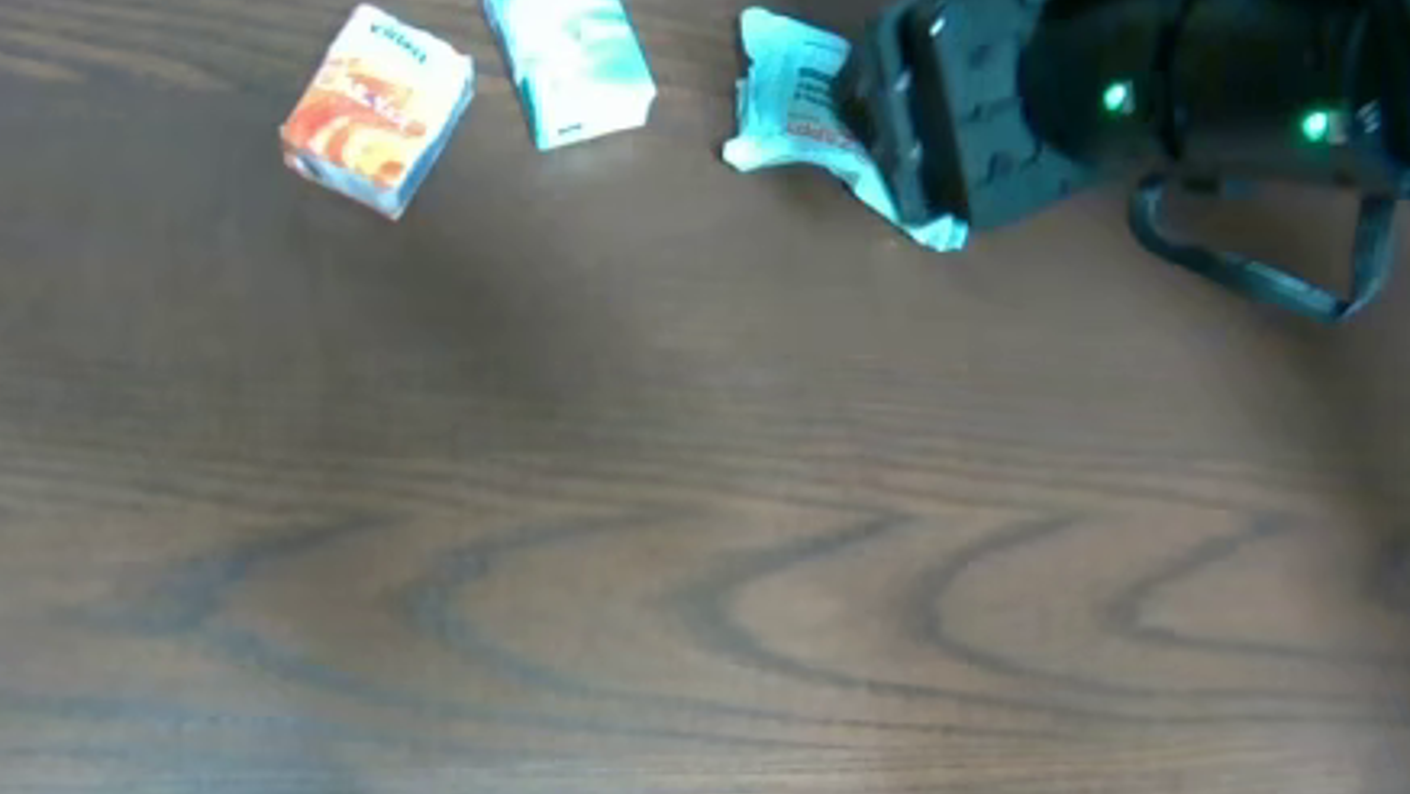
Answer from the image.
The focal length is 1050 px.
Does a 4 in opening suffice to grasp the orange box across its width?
yes

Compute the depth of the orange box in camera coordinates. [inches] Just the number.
16.3

